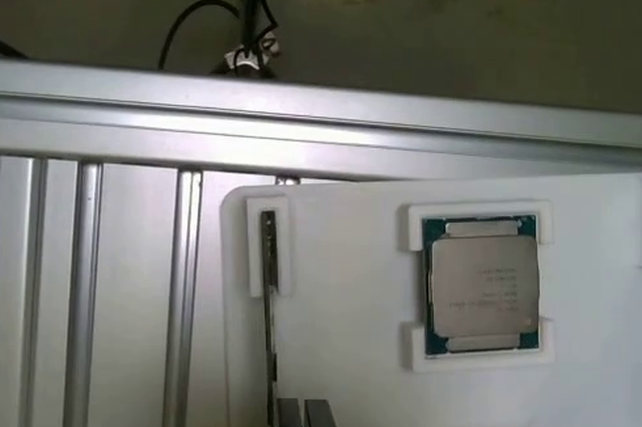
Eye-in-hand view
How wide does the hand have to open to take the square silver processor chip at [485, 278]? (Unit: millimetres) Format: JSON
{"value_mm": 42}
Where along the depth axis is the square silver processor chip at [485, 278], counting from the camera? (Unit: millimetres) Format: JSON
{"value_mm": 194}
